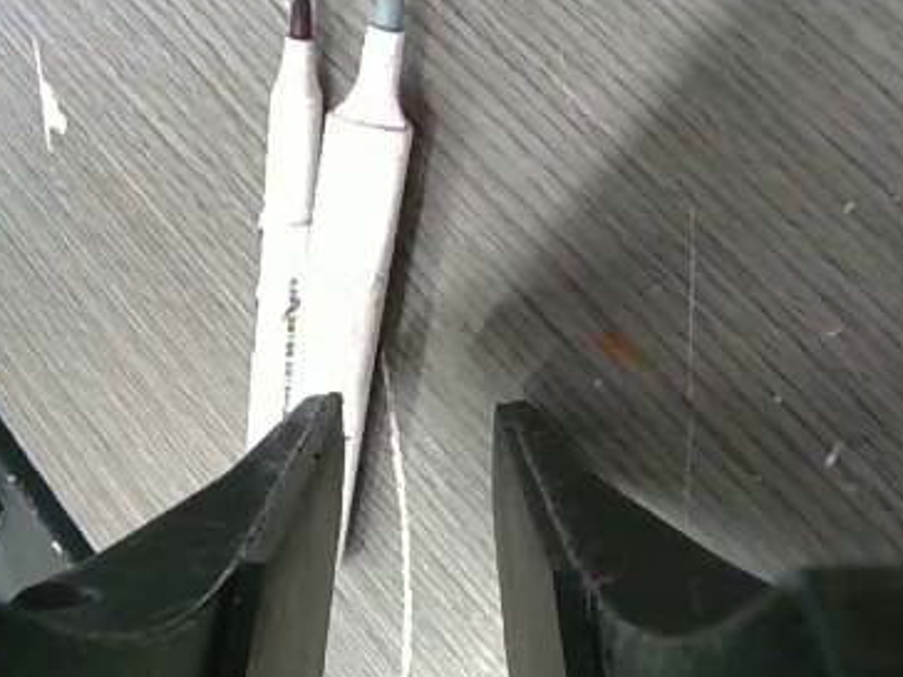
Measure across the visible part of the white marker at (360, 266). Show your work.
Actual span ≈ 1.3 cm
Edges: (309, 260), (388, 270)
Span in pixels = √((388 - 309)² + (270 - 260)²) = 80 px
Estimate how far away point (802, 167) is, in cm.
11.3
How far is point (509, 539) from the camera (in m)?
0.114
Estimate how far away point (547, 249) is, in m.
0.138
